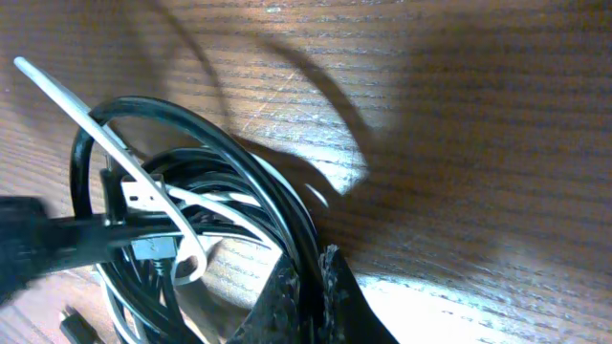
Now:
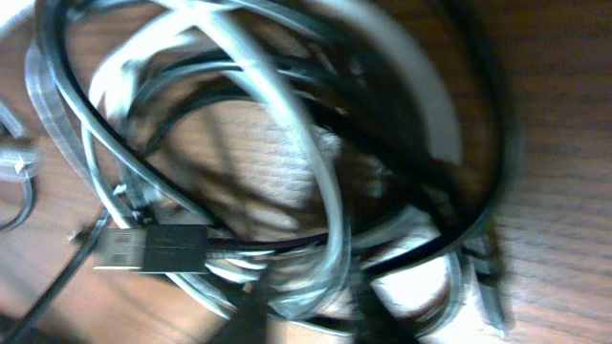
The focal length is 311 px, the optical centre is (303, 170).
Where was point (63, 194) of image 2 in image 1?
hidden
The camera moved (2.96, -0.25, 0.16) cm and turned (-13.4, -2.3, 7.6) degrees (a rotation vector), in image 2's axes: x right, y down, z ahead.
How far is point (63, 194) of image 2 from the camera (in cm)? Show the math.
Same point in image 1: hidden, so can't triangulate
Depth ≈ 15.7 cm
